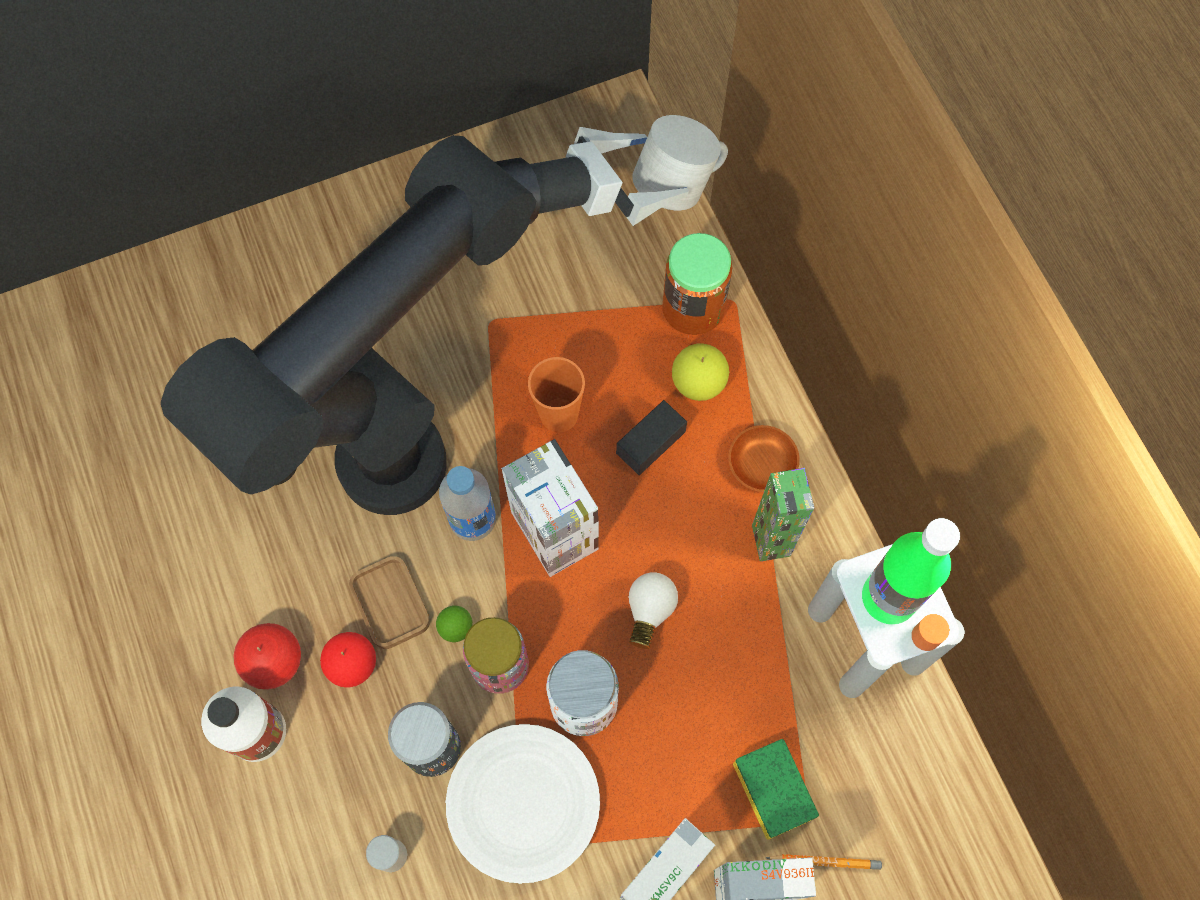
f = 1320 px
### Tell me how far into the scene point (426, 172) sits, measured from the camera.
Around 147cm

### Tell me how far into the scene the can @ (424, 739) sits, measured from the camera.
Around 140cm

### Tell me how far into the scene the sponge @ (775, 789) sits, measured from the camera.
Around 146cm

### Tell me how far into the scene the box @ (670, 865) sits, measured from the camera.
Around 131cm

